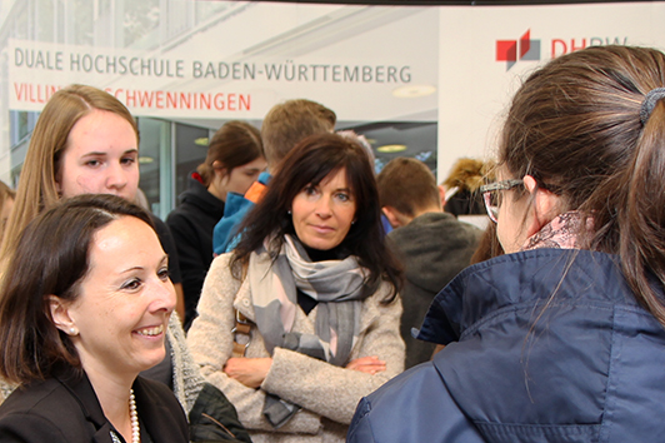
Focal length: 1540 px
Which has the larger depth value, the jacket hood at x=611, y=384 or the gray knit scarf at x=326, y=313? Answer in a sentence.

For the jacket hood at x=611, y=384 versus the gray knit scarf at x=326, y=313, the deeper object is the gray knit scarf.

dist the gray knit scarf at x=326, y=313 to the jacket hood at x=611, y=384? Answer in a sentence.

The segment joining the gray knit scarf at x=326, y=313 and the jacket hood at x=611, y=384 has a length of 161.8 cm.

